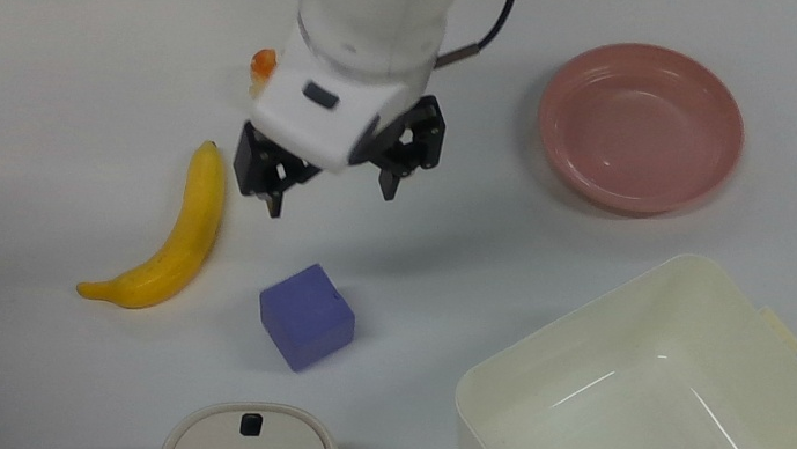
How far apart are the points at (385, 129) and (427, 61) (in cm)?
7.0
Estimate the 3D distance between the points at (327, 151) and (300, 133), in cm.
1.9
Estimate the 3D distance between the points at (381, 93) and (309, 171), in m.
0.141
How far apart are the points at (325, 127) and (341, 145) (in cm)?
1.4
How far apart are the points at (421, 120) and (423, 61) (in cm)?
12.6
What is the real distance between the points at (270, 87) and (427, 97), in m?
0.167
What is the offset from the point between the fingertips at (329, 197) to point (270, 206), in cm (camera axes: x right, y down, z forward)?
-4.3, 1.1, -2.6
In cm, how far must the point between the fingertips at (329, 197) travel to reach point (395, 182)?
5.5
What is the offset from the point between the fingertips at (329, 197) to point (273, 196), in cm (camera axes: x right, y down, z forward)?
-3.7, 0.7, -4.5
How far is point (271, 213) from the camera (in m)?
0.784
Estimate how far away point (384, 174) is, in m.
0.804
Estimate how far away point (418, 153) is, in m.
0.775
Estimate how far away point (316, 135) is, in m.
0.596
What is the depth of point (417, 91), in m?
0.640
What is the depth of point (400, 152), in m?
0.777
